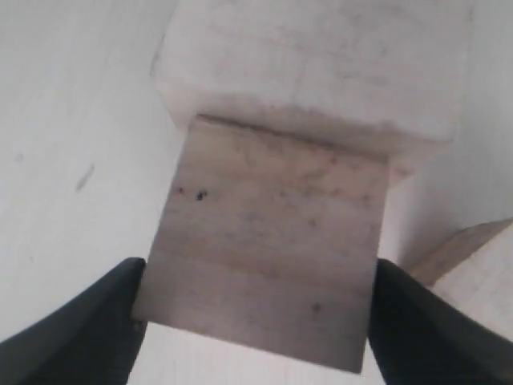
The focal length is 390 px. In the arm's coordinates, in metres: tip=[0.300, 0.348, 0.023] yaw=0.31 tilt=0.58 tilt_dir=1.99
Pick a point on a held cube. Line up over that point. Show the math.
Held cube: pixel (272, 233)
Where the gripper would land: (253, 281)
Offset right in the image ≈ 0.005 m
Offset up in the image ≈ 0.013 m
Image right, in the arm's axes = (cos(yaw), sin(yaw)) = (cos(0.31), sin(0.31)) = (0.952, 0.305)
Image up, in the arm's axes = (-sin(yaw), cos(yaw)) = (-0.305, 0.952)
Move = offset right × image right + offset up × image up = 0.005 × (0.952, 0.305) + 0.013 × (-0.305, 0.952) = (0.001, 0.014) m
Goal = tip + move = (0.300, 0.348) + (0.001, 0.014) = (0.301, 0.362) m
Length of the move = √(0.001² + 0.014²) = 0.014 m
Lined up before the move (within 0.02 m)? 0.014 < 0.02, so yes
